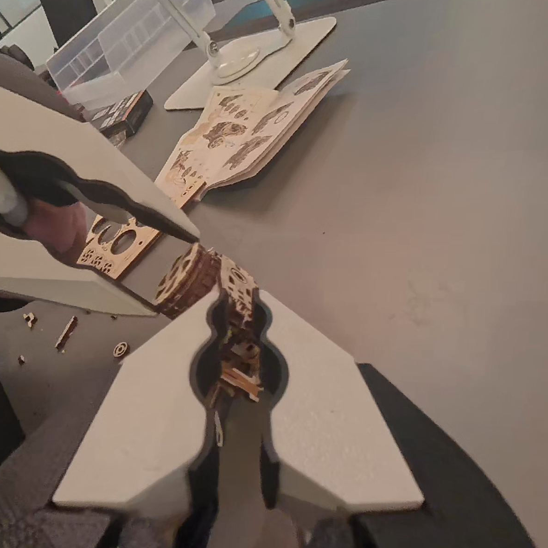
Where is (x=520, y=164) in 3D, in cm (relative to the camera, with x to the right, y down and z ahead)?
(13.9, -5.9, 24.1)

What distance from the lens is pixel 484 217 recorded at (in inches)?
8.86

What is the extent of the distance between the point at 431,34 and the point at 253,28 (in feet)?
1.171

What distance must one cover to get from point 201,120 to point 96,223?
170 millimetres

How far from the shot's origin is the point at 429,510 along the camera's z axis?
6.0cm

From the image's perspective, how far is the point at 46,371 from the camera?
29.0 centimetres

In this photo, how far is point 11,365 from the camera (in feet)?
1.038

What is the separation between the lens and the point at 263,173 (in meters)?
0.354

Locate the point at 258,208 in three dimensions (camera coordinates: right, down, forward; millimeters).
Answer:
(-15, -51, 321)

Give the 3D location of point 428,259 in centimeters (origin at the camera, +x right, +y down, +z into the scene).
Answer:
(8.4, -0.5, 22.0)

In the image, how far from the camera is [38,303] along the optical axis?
37.1 cm

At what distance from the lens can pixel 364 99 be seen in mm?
363

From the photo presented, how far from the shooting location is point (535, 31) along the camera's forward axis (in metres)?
0.323

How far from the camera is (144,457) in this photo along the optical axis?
0.211 feet
